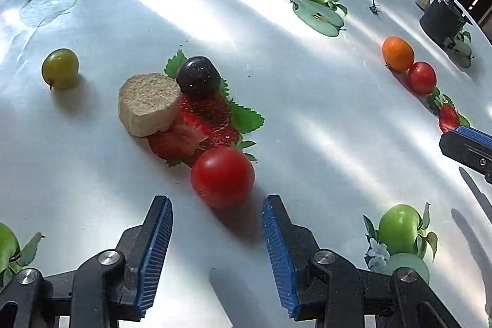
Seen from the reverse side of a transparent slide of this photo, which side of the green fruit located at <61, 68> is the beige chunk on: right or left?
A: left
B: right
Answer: A
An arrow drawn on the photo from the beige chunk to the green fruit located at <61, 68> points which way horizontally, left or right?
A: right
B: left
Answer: B
